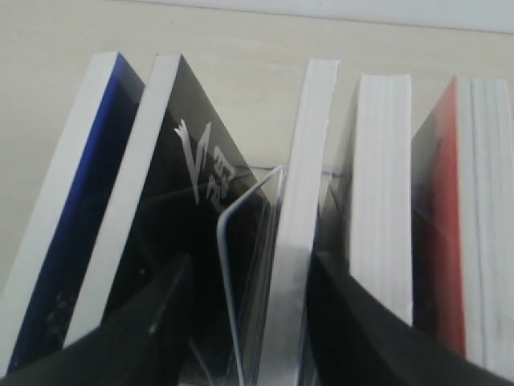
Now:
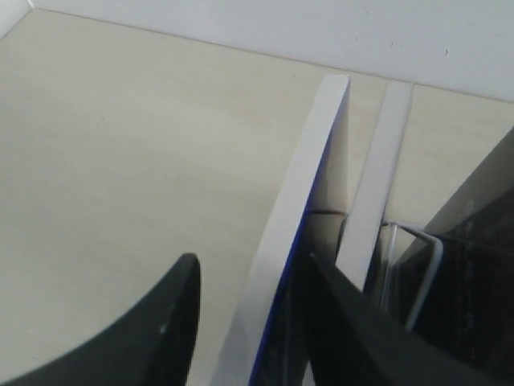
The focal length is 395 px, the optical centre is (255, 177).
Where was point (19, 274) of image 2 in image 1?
out of view
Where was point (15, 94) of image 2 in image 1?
out of view
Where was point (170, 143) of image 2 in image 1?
[45, 117]
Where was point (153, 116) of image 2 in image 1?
[23, 88]
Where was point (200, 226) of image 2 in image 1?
hidden
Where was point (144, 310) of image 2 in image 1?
on the gripper
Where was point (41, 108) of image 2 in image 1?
out of view
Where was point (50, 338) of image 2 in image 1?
out of view
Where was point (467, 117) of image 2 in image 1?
[345, 45]
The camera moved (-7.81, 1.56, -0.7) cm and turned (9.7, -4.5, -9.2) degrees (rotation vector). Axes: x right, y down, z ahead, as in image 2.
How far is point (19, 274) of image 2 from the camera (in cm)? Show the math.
Match in image 1: out of view, so can't triangulate
Depth ≈ 36.5 cm
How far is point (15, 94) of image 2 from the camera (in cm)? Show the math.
Match in image 1: out of view, so can't triangulate
Depth ≈ 49.4 cm
